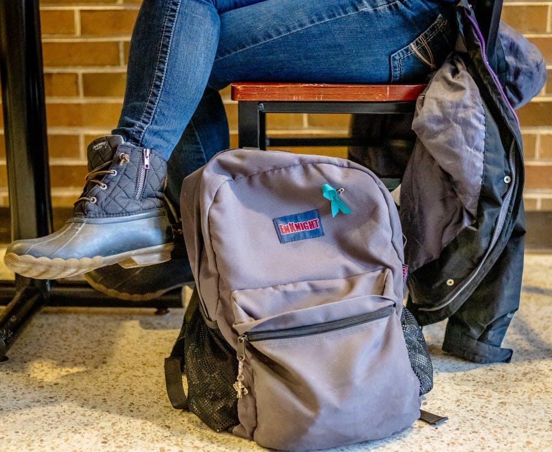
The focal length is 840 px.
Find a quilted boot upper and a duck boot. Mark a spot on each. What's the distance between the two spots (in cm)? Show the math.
Quilted boot upper: at (121, 180), depth ≈ 132.2 cm
Duck boot: at (105, 217), depth ≈ 132.0 cm
Offset in the image plane ≈ 6.4 cm
Depth offset = 132.2 − 132.0 = 0.2 cm
Total distance = √(offset in the image plane² + depth offset²) = √(6.4² + 0.2²) = 6.4 cm
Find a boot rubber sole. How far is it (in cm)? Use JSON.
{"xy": [85, 263], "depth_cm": 129.4}
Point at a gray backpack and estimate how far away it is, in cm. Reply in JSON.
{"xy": [295, 304], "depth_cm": 125.0}
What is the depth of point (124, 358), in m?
1.505
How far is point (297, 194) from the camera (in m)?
1.297
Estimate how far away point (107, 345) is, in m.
1.564
